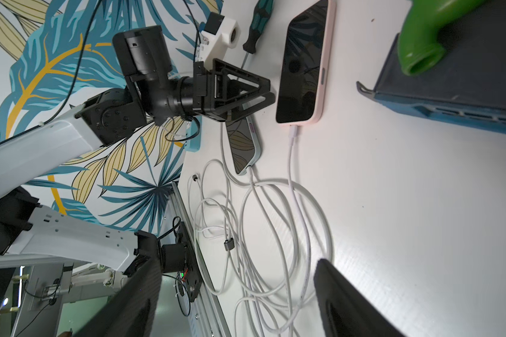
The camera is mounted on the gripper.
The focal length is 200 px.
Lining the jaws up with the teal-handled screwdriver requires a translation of 0.045 metres right and 0.142 metres up.
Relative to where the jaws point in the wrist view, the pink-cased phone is 0.113 metres up.
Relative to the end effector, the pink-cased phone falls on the right.
